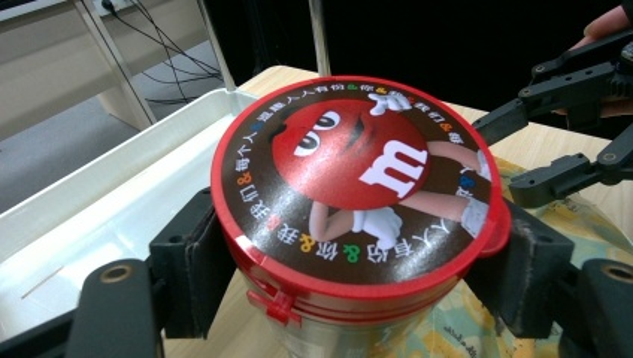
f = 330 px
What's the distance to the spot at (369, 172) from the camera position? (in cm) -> 7.3 cm, roughly.
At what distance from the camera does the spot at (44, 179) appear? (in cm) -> I'd estimate 154.3 cm.
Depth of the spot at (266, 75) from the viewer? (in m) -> That's 0.589 m.
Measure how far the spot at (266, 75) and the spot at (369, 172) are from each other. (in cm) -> About 55.9 cm apart.
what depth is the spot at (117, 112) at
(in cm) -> Roughly 179.4 cm.
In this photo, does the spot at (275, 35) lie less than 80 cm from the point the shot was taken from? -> No
